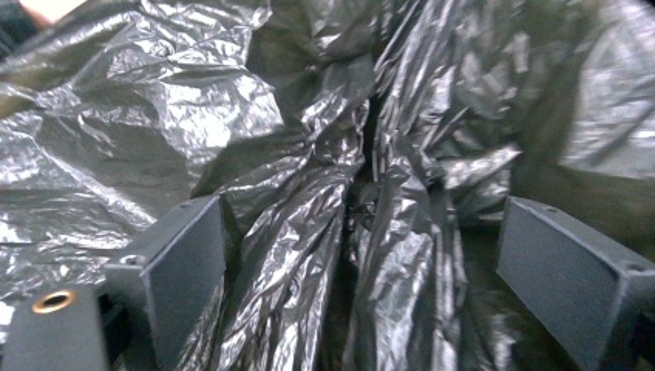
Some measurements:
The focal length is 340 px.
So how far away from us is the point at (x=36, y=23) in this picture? 0.279 m
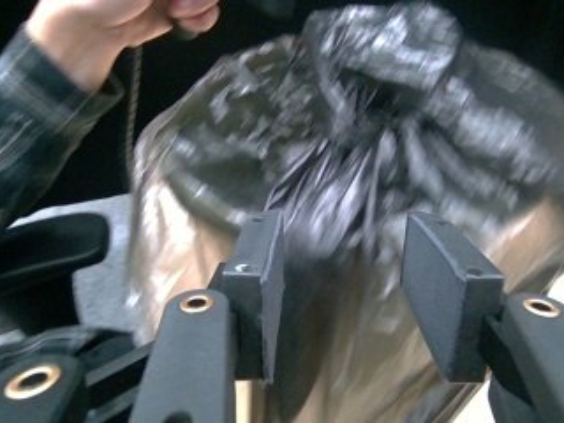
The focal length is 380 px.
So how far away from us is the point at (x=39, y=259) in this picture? 0.434 m
